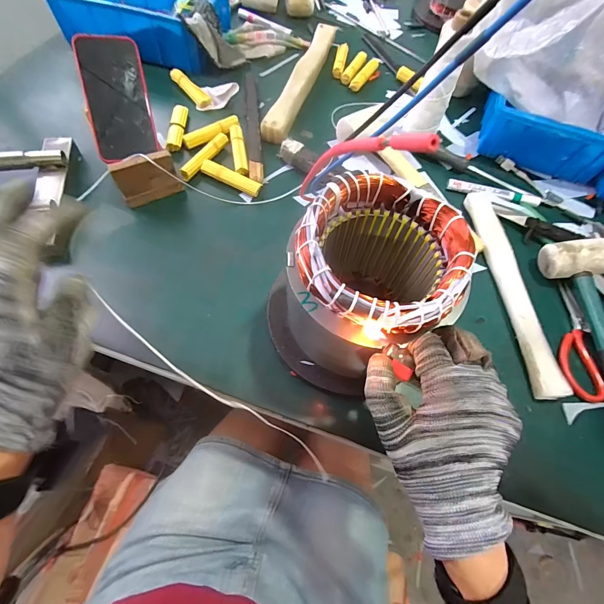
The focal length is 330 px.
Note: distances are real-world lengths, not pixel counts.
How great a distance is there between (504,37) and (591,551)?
1264mm

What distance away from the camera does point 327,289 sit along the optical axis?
0.770ft

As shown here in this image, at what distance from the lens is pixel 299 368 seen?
1.221 ft

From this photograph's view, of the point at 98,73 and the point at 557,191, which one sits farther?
the point at 557,191

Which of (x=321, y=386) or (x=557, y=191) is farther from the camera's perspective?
(x=557, y=191)

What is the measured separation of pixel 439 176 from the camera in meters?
0.540

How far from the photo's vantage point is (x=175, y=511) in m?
0.434

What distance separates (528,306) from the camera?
40.9 cm

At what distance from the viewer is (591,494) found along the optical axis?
34.1 centimetres

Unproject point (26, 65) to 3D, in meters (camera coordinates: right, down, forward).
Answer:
(-0.521, -0.448, 0.618)

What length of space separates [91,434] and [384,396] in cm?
24.5

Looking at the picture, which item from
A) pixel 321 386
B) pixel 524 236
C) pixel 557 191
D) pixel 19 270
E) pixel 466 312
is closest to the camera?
pixel 19 270

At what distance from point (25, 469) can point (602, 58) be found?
768mm

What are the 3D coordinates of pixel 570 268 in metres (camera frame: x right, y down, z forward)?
(0.345, -0.043, 0.420)

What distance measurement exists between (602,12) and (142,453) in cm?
130.1

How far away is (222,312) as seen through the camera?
1.351 feet

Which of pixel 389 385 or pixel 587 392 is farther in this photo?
pixel 587 392

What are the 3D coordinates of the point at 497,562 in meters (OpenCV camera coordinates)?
(0.124, 0.165, 0.207)

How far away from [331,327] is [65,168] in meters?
0.463

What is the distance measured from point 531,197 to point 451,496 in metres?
0.495

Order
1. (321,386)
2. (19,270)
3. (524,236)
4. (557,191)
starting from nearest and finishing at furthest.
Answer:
(19,270) → (321,386) → (524,236) → (557,191)

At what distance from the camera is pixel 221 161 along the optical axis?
535 millimetres

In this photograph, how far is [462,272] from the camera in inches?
9.62
